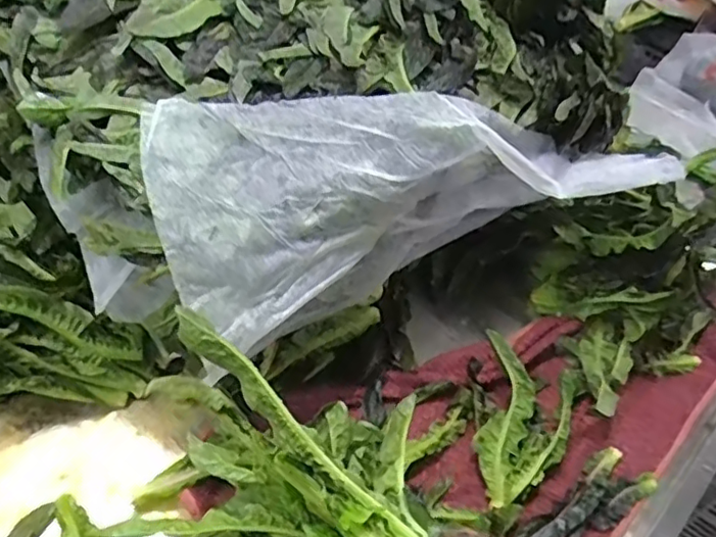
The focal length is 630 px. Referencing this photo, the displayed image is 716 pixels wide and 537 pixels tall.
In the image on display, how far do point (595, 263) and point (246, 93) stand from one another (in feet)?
1.250

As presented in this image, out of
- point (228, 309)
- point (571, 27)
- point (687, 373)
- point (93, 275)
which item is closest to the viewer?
point (228, 309)

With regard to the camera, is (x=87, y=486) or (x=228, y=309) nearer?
(x=228, y=309)

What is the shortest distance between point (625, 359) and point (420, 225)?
24.6 centimetres

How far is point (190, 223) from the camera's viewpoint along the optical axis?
1.368 feet

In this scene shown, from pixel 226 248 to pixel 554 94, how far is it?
31.0cm

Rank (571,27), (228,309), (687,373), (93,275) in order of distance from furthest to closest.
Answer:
(687,373) → (571,27) → (93,275) → (228,309)

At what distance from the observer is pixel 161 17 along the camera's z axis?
0.454 m

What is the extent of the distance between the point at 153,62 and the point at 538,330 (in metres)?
0.424

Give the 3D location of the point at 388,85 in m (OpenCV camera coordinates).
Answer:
(0.024, -0.142, 0.489)

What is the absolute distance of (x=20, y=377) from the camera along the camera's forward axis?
0.485 meters

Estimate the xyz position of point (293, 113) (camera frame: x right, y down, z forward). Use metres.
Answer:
(-0.046, -0.110, 0.448)

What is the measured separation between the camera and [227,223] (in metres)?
0.422

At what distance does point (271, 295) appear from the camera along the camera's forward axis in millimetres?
438

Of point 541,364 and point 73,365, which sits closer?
point 73,365

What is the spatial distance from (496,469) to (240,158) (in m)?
0.323

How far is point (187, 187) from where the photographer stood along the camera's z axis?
1.380ft

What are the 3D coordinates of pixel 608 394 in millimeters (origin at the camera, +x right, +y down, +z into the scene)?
(228, 115, 574)

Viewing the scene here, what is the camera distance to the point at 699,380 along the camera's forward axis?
0.621 m

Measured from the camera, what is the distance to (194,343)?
0.387m

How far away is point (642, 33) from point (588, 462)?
2.714 ft

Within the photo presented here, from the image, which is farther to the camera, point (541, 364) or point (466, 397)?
point (541, 364)

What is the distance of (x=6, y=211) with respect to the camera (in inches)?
20.54
